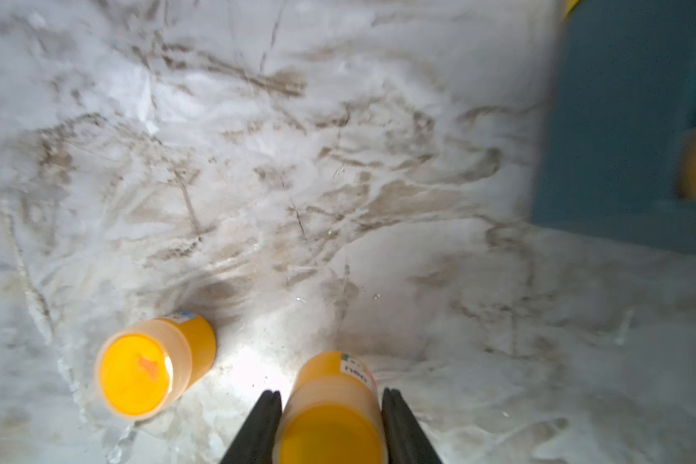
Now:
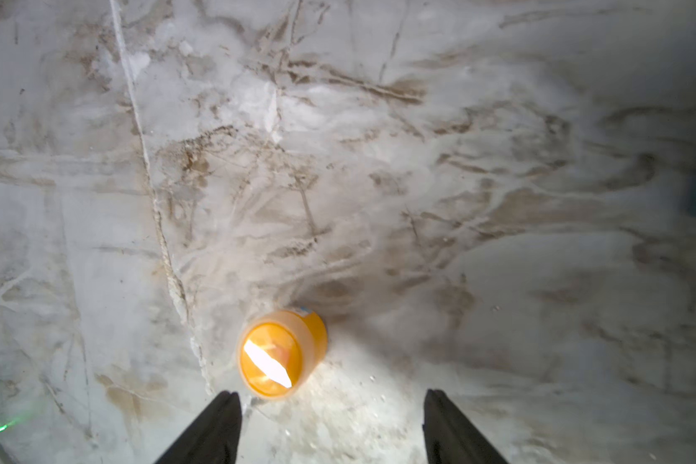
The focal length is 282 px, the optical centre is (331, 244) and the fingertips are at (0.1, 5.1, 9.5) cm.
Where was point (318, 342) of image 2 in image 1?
[198, 349]
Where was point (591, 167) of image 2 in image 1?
[451, 160]
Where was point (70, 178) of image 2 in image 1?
out of view
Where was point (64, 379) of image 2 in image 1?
out of view
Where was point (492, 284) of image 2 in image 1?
[373, 273]
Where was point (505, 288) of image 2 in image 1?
[385, 276]
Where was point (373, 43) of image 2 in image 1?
[253, 31]
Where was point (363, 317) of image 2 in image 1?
[254, 317]
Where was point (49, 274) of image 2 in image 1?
out of view
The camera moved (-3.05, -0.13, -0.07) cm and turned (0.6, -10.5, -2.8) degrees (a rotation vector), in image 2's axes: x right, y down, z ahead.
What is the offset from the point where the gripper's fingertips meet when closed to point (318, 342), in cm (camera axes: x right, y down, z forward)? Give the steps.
Same point in image 1: (198, 349)
Lens distortion: small
Without the rotation = (198, 349) rotated by (-0.6, 10.5, 2.8) degrees = (252, 340)
Disparity in x = 252 − 318 = -66 px
Pixels from centre = 252 − 331 = -79 px
Depth = (focal length × move right − pixels from centre × move ahead) ÷ disparity = (282 × (-3.05) − (-79) × (-0.07)) ÷ (-66) = (-860.1 − 5.53) ÷ (-66) = -865.63 ÷ (-66) = 13.1 cm
Right of the camera ≈ -0.6 cm
Down from the camera ≈ 4.3 cm
From the fingertips = (right, down, depth) − fingertips = (-0.6, 4.3, 13.1) − (0.1, 5.1, 9.5) = (-0.7, -0.8, 3.6) cm
Would closing now pinch that exact spot? no
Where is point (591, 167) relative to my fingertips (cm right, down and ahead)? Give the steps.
Same point in image 1: (451, 160)
Lens distortion: small
Without the rotation = (451, 160) rotated by (-0.6, 10.5, 2.8) degrees = (522, 162)
Disparity in x = 522 − 591 = -69 px
Pixels from centre = 522 − 331 = 191 px
Depth = (focal length × move right − pixels from centre × move ahead) ÷ disparity = (282 × (-3.05) − 191 × (-0.07)) ÷ (-69) = (-860.1 − (-13.37)) ÷ (-69) = -846.73 ÷ (-69) = 12.3 cm
Right of the camera ≈ 11.4 cm
Down from the camera ≈ -3.1 cm
From the fingertips = (right, down, depth) − fingertips = (11.4, -3.1, 12.3) − (0.1, 5.1, 9.5) = (11.3, -8.2, 2.8) cm
Would closing now pinch that exact spot? no
